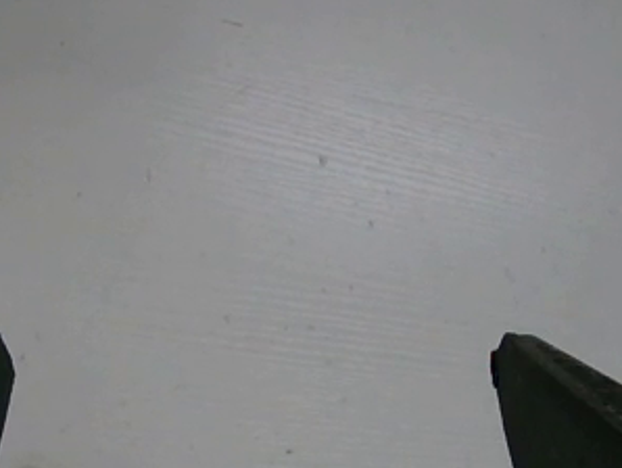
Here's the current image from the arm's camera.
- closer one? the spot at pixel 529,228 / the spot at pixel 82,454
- The spot at pixel 82,454
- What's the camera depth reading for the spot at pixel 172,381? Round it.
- 15 inches
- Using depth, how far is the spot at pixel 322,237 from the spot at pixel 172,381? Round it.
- 4 inches
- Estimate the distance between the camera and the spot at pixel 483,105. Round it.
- 18 inches
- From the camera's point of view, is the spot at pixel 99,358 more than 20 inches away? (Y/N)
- N
